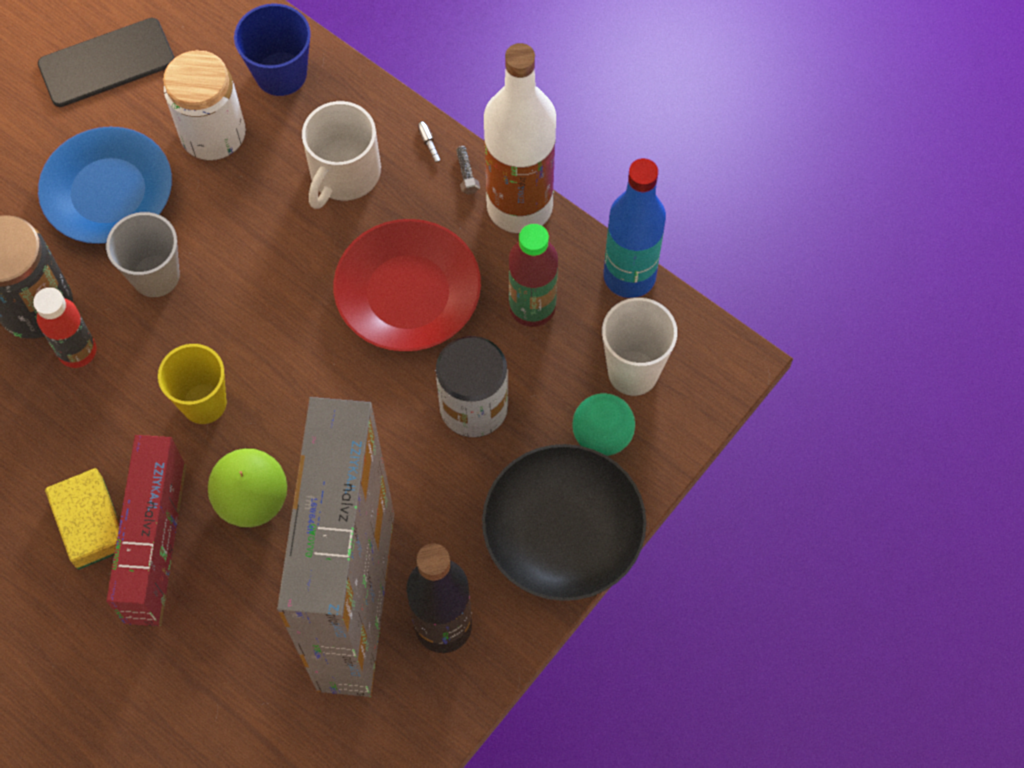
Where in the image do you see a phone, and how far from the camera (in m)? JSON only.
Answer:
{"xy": [105, 62], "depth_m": 2.031}

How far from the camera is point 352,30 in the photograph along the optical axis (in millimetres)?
3002

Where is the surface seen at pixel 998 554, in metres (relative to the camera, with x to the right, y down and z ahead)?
(0.748, 0.262, 2.624)

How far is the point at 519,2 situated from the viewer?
3.024 meters

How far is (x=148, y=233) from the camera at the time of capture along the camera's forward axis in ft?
6.231

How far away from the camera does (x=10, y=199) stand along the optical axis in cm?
196.8

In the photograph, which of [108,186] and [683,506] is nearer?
[108,186]

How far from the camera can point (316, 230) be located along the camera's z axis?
1.951m

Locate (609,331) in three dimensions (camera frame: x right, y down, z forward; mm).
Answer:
(104, -56, 1813)

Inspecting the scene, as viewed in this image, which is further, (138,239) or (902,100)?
(902,100)

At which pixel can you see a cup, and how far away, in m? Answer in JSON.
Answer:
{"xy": [637, 342], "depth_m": 1.870}

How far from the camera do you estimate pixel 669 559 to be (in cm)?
262.2

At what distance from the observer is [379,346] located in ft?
6.129

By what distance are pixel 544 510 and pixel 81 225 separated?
62.6cm

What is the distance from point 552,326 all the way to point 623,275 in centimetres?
10.0

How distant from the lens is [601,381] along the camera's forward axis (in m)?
1.877

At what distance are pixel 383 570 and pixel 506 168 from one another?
445 millimetres

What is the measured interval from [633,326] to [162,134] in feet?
2.001
